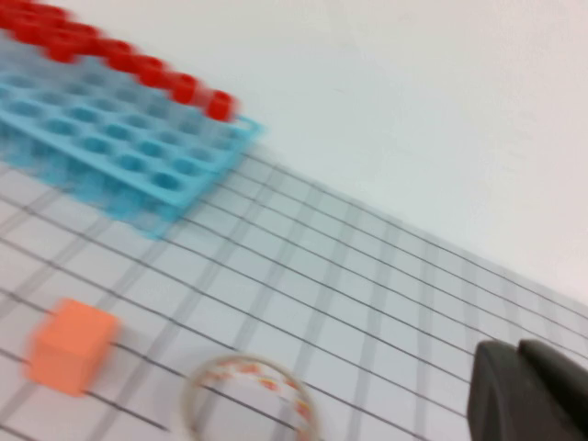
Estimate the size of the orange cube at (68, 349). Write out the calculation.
Real span: about 5.2 cm
Endpoints: (52, 389), (88, 305)
Span in pixels = sqrt((88 - 52)^2 + (389 - 305)^2) = 91 px
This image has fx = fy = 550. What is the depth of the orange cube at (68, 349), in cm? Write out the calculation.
Depth = focal length * real span / span in pixels = 550 * 5.2 / 91 = 31.4 cm
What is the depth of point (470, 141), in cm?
61.2
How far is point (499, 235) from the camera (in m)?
0.66
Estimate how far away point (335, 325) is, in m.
0.47
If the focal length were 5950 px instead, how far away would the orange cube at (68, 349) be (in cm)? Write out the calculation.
Depth = focal length * real span / span in pixels = 5950 * 5.2 / 91 = 340.0 cm
